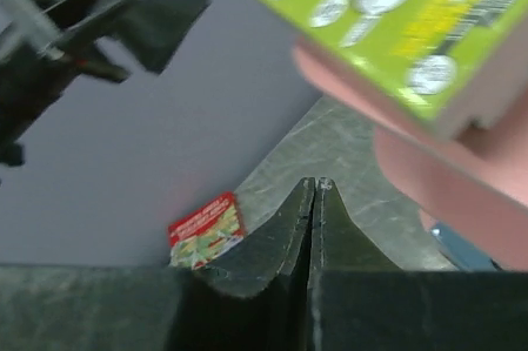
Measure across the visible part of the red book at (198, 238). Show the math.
Physical span ≈ 13.7 cm
Opposite edges: (170, 256), (240, 212)
Span in pixels = sqrt((240 - 170)^2 + (256 - 212)^2) = 83 px
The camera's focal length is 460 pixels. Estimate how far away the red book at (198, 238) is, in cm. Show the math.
Distance = focal length * physical span / span in pixels = 460 * 13.7 / 83 = 75.9 cm
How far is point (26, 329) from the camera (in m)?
0.031
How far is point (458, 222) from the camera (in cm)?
40.5
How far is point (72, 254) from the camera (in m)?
0.731
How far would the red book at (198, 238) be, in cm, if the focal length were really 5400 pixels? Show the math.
Distance = focal length * physical span / span in pixels = 5400 * 13.7 / 83 = 891.3 cm
